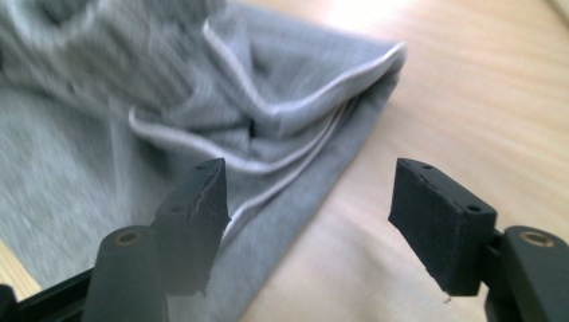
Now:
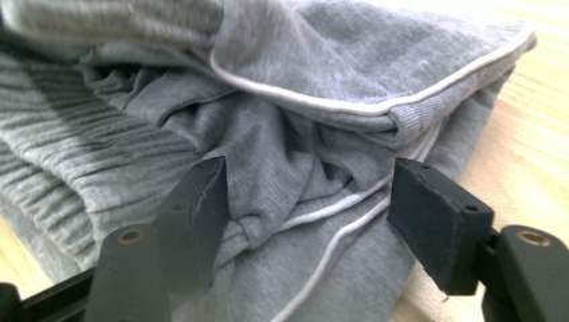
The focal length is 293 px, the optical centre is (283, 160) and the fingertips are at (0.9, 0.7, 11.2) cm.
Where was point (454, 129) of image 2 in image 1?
[348, 125]
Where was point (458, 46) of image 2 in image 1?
[333, 62]
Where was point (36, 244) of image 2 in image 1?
out of view
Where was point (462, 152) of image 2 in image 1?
[349, 145]
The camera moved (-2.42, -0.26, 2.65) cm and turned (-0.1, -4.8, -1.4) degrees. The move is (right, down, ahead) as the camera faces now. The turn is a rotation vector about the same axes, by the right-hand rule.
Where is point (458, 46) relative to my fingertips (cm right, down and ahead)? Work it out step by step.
In image 1: (333, 62)
Lens distortion: small
With the camera's turn undone = (333, 62) rotated by (0.1, 4.8, 1.4) degrees = (361, 61)
Shift in x = 361 - 458 = -97 px
Pixels from centre = 361 - 283 = 78 px
Depth = (focal length * move right - pixels from centre * move ahead) / shift = (293 * (-2.42) - 78 * 2.65) / (-97) = (-709.06 - 206.7) / (-97) = -915.76 / (-97) = 9.4 cm
Right of the camera = (x - centre x) * depth / focal length = (458 - 283) * 9.4 / 293 = 5.6 cm
Down from the camera = (y - centre y) * depth / focal length = (46 - 160) * 9.4 / 293 = -3.7 cm
From the fingertips = (right, down, depth) - fingertips = (5.6, -3.7, 9.4) - (0.9, 0.7, 11.2) = (4.7, -4.4, -1.8) cm
Between the fingers? no
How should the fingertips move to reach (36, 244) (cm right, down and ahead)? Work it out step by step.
In image 1: out of view, so can't triangulate
Estimated depth ~ 10.3 cm
Right of the camera = (x - centre x) * depth / focal length = (36 - 283) * 10.3 / 293 = -8.7 cm
Down from the camera = (y - centre y) * depth / focal length = (244 - 160) * 10.3 / 293 = 3.0 cm
From the fingertips = (right, down, depth) - fingertips = (-8.7, 3.0, 10.3) - (0.9, 0.7, 11.2) = (-9.6, 2.3, -0.9) cm
Between the fingers? no
